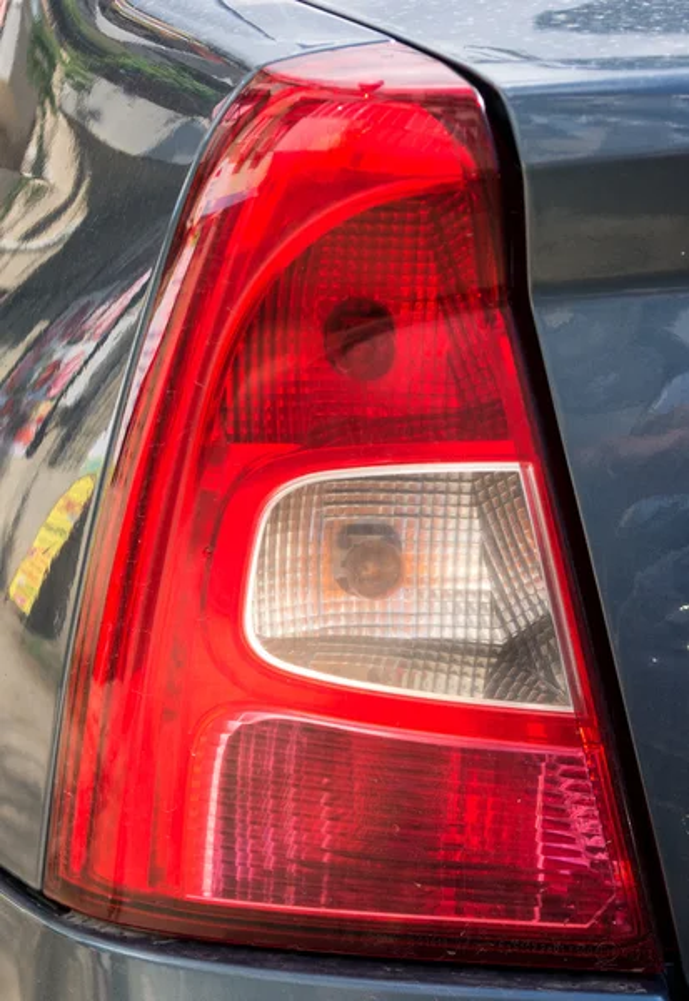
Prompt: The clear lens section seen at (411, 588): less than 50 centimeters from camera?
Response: no

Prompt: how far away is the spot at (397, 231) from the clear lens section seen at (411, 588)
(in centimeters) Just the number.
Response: 15.9

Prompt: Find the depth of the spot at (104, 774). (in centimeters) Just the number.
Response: 93.2

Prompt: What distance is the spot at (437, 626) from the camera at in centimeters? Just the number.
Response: 91.8

